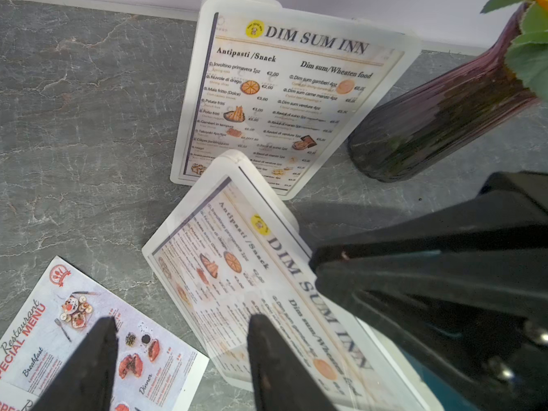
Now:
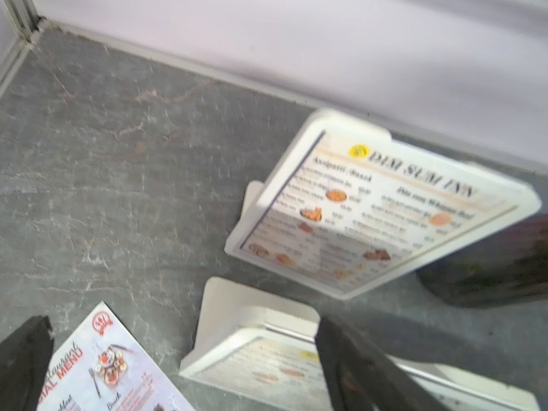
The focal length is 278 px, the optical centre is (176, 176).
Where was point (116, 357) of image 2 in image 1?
[80, 302]
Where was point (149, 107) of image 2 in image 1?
[71, 56]
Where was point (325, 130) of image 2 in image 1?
[218, 13]
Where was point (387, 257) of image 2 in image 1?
[313, 143]
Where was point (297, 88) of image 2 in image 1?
hidden
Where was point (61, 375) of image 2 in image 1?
[27, 332]
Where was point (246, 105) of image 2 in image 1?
[173, 36]
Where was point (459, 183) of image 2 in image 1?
[351, 41]
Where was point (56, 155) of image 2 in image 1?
out of view
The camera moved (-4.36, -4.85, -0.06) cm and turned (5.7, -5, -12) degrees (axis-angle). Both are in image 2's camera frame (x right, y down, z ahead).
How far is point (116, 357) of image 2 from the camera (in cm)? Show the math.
Same point in image 1: (80, 302)
Lens distortion: small, but non-square pixels can throw off triangulation
Depth by eye ~ 31.3 cm
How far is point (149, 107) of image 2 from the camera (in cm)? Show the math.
Same point in image 1: (71, 56)
Lens distortion: small, but non-square pixels can throw off triangulation
Depth by eye ~ 44.3 cm
